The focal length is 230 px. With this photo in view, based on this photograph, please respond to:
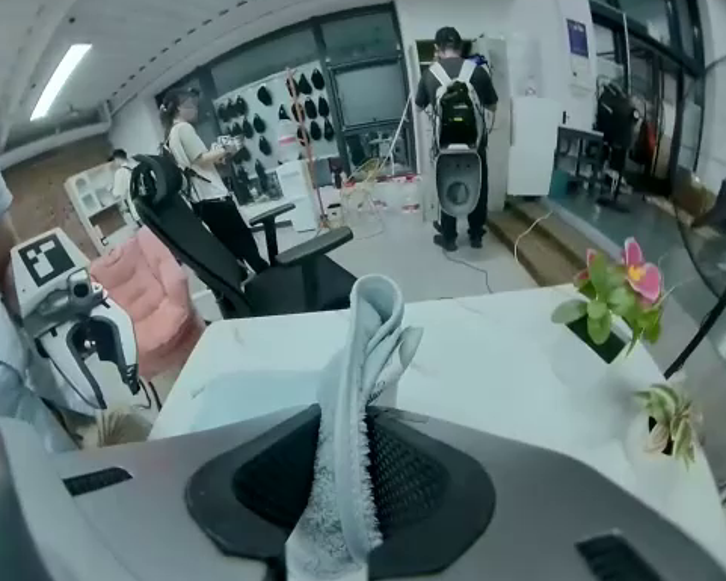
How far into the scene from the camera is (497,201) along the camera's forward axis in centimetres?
222.2

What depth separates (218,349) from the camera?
1.029ft

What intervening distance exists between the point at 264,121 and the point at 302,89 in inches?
25.90

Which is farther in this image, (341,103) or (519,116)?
(341,103)

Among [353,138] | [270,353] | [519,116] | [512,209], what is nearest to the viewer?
[270,353]

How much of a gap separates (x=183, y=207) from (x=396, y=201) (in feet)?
6.900

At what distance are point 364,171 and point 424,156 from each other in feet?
2.684

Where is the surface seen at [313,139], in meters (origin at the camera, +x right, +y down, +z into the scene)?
(-0.624, -1.984, 2.634)

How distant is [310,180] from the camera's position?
2.476 m

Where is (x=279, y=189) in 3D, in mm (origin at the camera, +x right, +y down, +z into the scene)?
(-1165, -1452, 2972)

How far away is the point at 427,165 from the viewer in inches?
83.49

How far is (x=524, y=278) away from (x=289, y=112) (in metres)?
3.204

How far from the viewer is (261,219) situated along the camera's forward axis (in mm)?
1010

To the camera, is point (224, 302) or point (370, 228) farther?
point (370, 228)

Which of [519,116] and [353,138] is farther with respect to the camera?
[353,138]

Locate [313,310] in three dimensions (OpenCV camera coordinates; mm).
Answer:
(-166, 66, 747)

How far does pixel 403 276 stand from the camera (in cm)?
172.3

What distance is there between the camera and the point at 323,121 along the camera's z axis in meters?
2.496

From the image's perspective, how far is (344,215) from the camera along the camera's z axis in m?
2.624

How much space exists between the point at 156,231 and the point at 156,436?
1.503 ft

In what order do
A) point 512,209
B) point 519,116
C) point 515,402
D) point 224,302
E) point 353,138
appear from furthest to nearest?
point 353,138
point 512,209
point 519,116
point 224,302
point 515,402

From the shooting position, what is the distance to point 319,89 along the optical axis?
2.263 m

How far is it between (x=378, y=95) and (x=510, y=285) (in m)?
2.571
